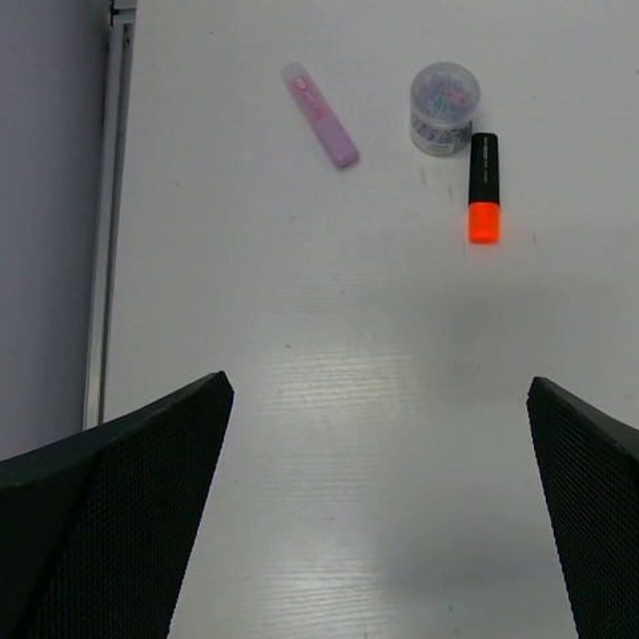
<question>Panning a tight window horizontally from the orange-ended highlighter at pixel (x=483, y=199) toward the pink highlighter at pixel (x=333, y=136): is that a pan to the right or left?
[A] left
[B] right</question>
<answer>[A] left</answer>
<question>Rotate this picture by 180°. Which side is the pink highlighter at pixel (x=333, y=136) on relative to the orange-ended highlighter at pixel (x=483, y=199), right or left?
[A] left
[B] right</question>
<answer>[B] right</answer>
